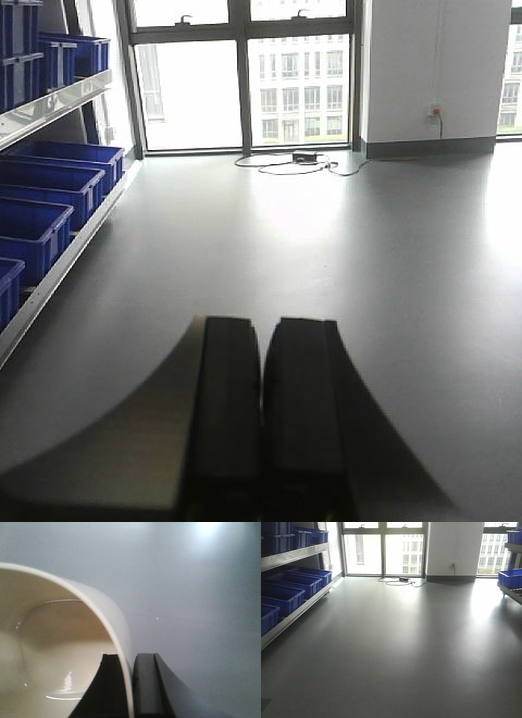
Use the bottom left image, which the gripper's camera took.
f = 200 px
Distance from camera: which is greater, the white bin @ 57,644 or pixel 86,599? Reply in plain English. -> Of the two, the white bin @ 57,644 and pixel 86,599, the farther is the white bin @ 57,644.
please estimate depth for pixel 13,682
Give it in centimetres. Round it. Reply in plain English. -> Pixel 13,682 sits 16 centimetres from the camera.
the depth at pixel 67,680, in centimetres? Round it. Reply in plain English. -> Pixel 67,680 has a depth from the camera of 17 centimetres.
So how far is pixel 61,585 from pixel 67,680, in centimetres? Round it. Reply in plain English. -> The vector from pixel 61,585 to pixel 67,680 has a length of 8 centimetres.
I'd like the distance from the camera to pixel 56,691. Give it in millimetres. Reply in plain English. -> Relative to the camera, pixel 56,691 sits at a depth of 163 millimetres.
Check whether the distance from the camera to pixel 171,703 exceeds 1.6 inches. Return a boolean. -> True
